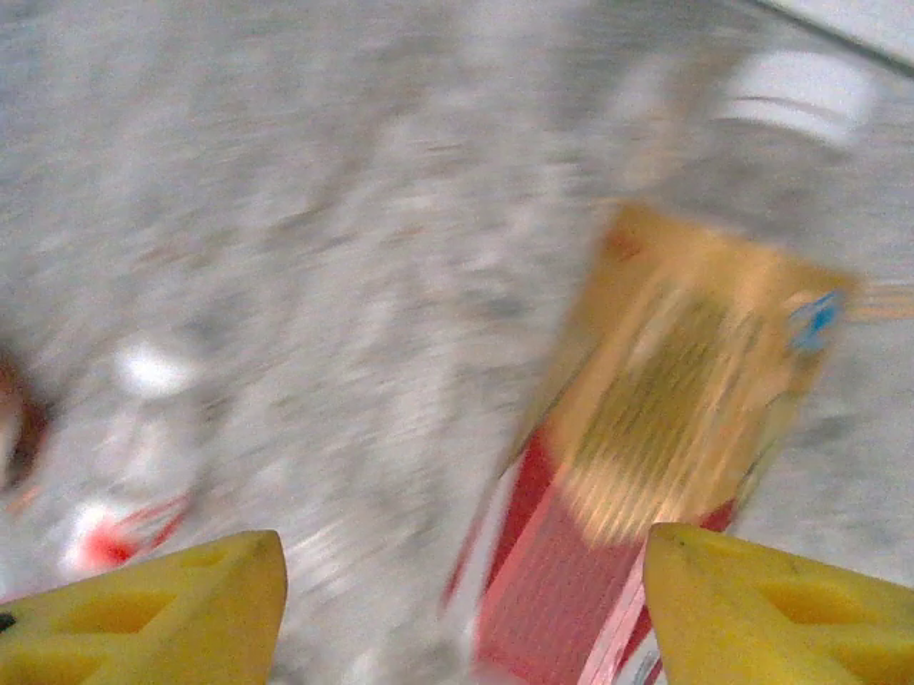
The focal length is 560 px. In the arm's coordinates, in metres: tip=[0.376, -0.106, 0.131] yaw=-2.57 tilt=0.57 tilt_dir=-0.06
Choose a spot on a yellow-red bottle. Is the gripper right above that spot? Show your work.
Yellow-red bottle: at (670, 414)
Spot straight below the gripper: (565, 455)
Offset right in the picture: about 0.024 m
Offset up in the picture: about 0.012 m
Picture right, in the arm's axes = (cos(yaw), sin(yaw)) = (cos(-2.57), sin(-2.57)) = (-0.841, -0.541)
Picture up, in the arm's axes = (-sin(yaw), cos(yaw)) = (0.541, -0.841)
Move = offset right * picture right + offset up * picture up = 0.024 * (-0.841, -0.541) + 0.012 * (0.541, -0.841) = (-0.014, -0.023) m
Goal = tip + move = (0.376, -0.106) + (-0.014, -0.023) = (0.362, -0.129) m
Distance to move = sqrt((-0.014)^2 + (-0.023)^2) = 0.027 m
Lined up (within 0.02 m)? 0.027 >= 0.02, so no
